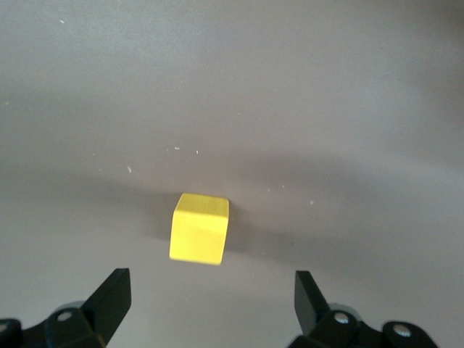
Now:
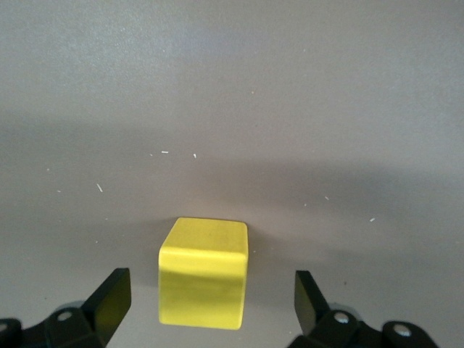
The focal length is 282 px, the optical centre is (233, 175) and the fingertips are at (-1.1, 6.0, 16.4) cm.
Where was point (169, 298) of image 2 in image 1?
[177, 242]
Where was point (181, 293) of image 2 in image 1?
[185, 240]
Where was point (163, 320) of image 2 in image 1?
[172, 256]
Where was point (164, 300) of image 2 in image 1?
[173, 243]
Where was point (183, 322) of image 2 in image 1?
[185, 258]
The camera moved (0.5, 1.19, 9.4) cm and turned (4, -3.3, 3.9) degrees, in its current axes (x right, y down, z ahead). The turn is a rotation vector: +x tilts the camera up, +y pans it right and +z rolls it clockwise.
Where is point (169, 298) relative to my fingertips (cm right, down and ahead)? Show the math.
In image 1: (177, 242)
Lens distortion: small
Corrected for the turn = (177, 242) rotated by (-4, 3.3, -3.9) degrees = (198, 266)
Disparity in y = 266 - 298 = -32 px
Pixels from centre = 266 - 175 = 91 px
Depth = (focal length * move down - pixels from centre * move ahead) / disparity = (282 * 1.19 - 91 * 9.4) / (-32) = (335.58 - 855.4) / (-32) = -519.82 / (-32) = 16.2 cm
Right of the camera = (x - centre x) * depth / focal length = (169 - 233) * 16.2 / 282 = -3.7 cm
Down from the camera = (y - centre y) * depth / focal length = (298 - 175) * 16.2 / 282 = 7.1 cm
From the fingertips = (right, down, depth) - fingertips = (-3.7, 7.1, 16.2) - (-1.1, 6.0, 16.4) = (-2.6, 1.1, -0.2) cm
Would closing now pinch that exact spot? maybe
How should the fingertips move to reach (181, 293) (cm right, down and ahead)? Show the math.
In image 1: (185, 240)
Lens distortion: small
Corrected for the turn = (185, 240) rotated by (-4, 3.3, -3.9) degrees = (206, 263)
Disparity in y = 263 - 293 = -30 px
Pixels from centre = 263 - 175 = 88 px
Depth = (focal length * move down - pixels from centre * move ahead) / disparity = (282 * 1.19 - 88 * 9.4) / (-30) = (335.58 - 827.2) / (-30) = -491.62 / (-30) = 16.4 cm
Right of the camera ~ -3.1 cm
Down from the camera ~ 7.0 cm
From the fingertips = (right, down, depth) - fingertips = (-3.1, 7.0, 16.4) - (-1.1, 6.0, 16.4) = (-2.0, 1.0, 0.0) cm
Would closing now pinch that exact spot? yes
